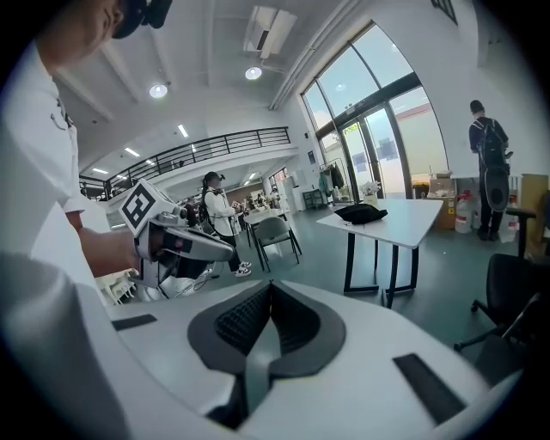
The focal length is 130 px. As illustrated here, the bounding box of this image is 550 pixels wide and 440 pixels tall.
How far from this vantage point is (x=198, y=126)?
403.9cm

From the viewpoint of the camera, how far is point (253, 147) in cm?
464.0

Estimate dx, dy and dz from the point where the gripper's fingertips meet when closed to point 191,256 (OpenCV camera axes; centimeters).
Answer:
(-10.9, 0.4, 5.7)

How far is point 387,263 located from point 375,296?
51.4 cm

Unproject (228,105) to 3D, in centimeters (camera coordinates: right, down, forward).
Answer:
(-179.7, -445.5, 411.4)

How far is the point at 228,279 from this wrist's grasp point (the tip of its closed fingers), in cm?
217.2

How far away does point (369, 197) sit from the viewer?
962mm

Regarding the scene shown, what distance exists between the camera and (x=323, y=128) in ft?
12.42

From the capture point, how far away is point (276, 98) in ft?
13.49

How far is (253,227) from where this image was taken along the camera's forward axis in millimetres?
1851

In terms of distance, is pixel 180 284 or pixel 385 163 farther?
pixel 385 163

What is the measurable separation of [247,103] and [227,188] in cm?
403.0

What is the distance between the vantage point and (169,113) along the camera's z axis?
3.50m

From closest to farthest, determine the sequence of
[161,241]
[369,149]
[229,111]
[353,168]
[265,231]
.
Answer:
[161,241]
[265,231]
[369,149]
[353,168]
[229,111]

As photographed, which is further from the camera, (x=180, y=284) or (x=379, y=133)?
(x=379, y=133)

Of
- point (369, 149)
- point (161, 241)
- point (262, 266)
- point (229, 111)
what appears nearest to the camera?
point (161, 241)

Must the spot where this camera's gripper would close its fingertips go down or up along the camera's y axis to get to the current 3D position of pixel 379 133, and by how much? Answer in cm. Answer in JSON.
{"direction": "up", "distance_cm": 209.4}

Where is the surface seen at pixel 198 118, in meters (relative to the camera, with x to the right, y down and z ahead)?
(-2.909, -3.862, 3.973)

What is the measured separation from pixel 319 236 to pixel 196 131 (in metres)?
5.58

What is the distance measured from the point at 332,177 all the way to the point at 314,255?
2.81 m

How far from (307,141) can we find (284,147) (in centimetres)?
95.6

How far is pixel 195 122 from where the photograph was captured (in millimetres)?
3972

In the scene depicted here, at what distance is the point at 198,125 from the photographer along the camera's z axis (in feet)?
13.22

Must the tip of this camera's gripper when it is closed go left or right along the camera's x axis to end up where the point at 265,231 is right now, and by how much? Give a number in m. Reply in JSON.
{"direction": "left", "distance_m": 0.095}

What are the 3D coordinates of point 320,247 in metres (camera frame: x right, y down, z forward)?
(0.800, 0.523, 2.112)

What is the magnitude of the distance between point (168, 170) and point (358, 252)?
18.876ft

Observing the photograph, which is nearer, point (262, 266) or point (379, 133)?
point (262, 266)
